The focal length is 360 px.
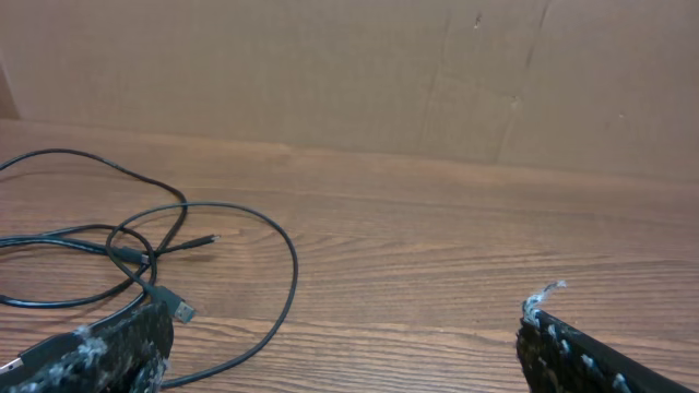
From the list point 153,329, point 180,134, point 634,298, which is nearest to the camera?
point 153,329

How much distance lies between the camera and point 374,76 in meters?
0.561

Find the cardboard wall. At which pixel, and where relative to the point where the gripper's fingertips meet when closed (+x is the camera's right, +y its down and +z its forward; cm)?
(327, 75), offset (-3.6, -22.6, 46.2)

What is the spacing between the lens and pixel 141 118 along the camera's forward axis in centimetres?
57.7

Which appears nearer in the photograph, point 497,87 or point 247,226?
point 247,226

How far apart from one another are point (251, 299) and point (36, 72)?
0.533 meters

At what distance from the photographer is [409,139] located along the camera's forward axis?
614 millimetres

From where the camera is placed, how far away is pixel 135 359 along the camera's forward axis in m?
0.080

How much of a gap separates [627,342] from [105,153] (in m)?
0.665

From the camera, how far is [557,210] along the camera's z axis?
1.690ft

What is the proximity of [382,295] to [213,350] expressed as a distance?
152mm

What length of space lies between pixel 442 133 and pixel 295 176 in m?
0.269

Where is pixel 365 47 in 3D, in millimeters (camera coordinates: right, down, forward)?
(22, -229, 539)

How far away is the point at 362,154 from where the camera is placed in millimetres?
610

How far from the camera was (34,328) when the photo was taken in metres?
0.263

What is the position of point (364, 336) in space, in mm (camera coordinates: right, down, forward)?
(11, 114, 291)

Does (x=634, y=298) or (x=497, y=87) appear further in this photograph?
(x=497, y=87)

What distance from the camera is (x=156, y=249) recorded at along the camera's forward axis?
1.151 ft
